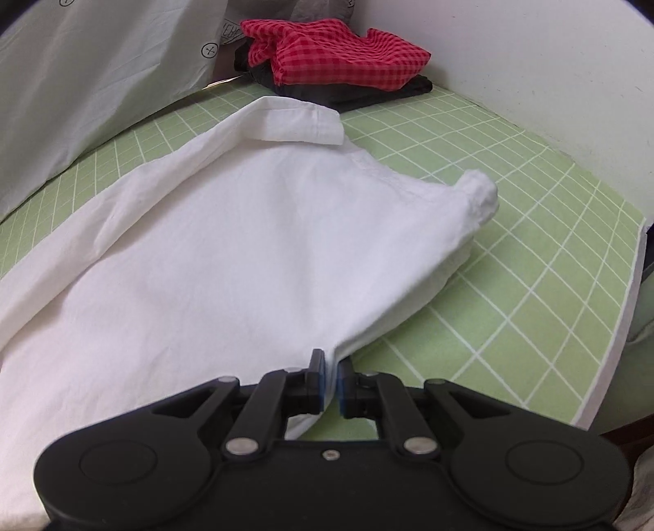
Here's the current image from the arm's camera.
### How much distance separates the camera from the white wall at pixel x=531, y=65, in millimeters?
About 272 millimeters from the camera.

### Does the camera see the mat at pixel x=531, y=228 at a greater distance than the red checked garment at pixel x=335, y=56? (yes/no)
no

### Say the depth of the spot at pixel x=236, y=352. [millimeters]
151 millimeters, roughly.

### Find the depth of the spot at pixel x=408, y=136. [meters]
0.310 meters, roughly.

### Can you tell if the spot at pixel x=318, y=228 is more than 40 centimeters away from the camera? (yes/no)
no

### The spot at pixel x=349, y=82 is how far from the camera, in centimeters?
The spot at pixel x=349, y=82 sits about 31.3 centimeters away.

